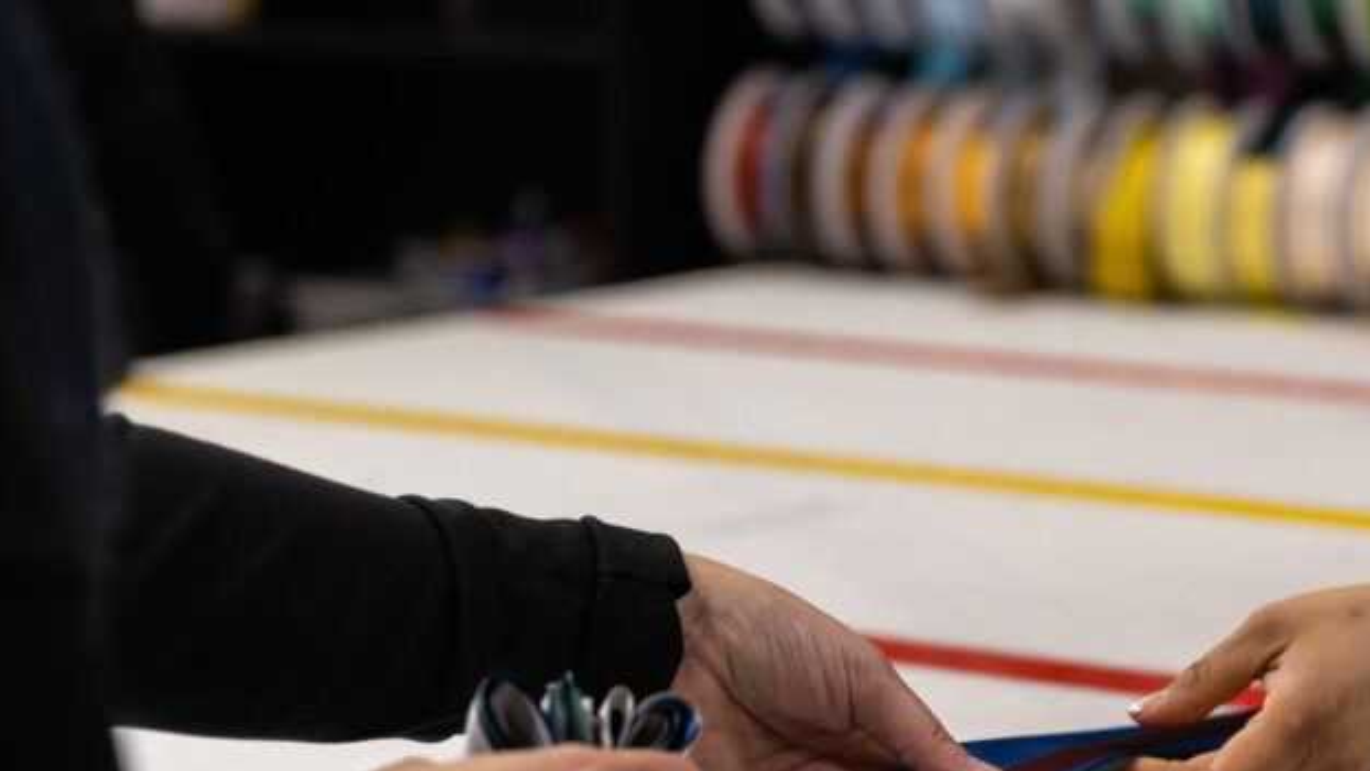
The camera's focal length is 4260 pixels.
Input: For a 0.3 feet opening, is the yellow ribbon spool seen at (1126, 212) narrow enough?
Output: Yes
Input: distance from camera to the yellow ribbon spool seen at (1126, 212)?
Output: Estimated at 11.3 feet.
